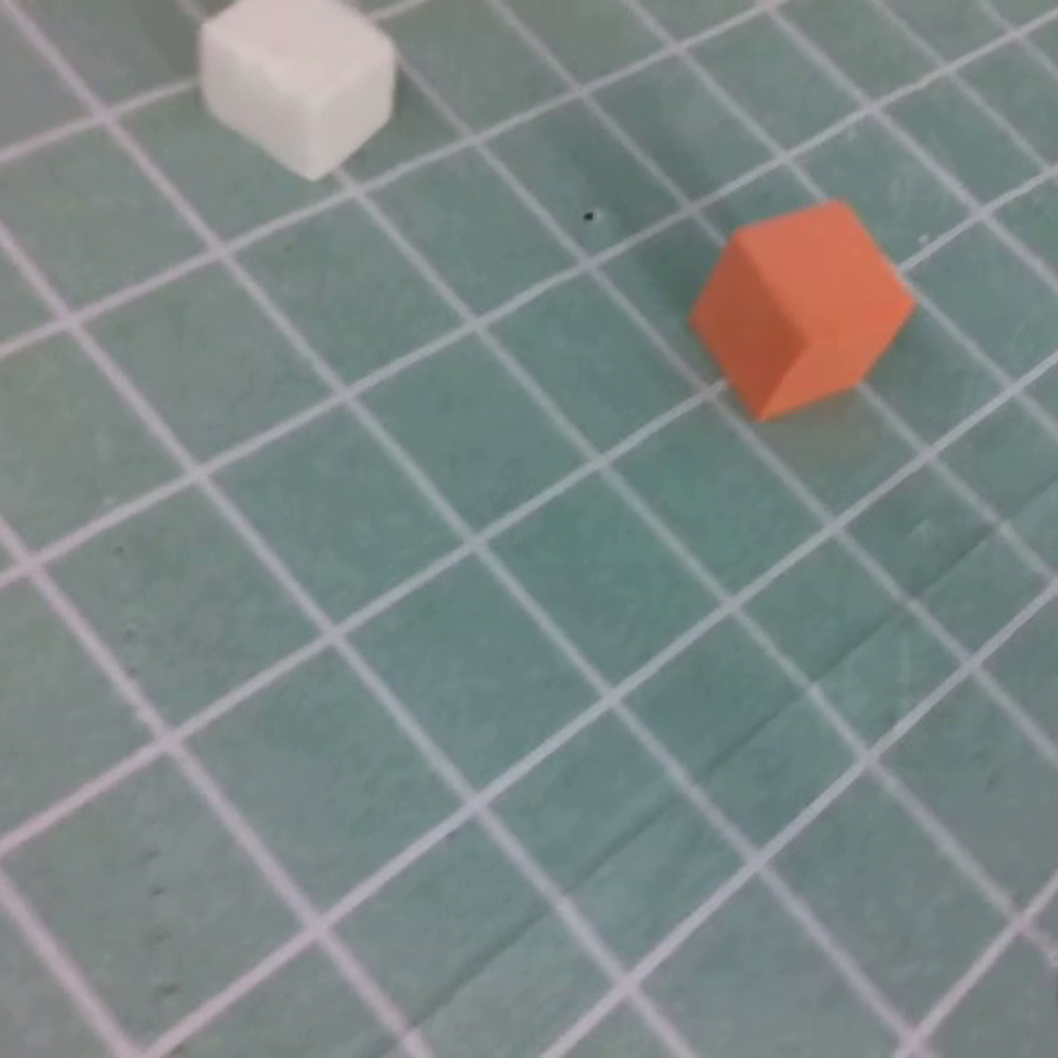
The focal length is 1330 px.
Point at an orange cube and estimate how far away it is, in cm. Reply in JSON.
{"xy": [803, 305], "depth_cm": 32.4}
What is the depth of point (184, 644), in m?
0.282
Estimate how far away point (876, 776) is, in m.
0.312
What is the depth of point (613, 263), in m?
0.362
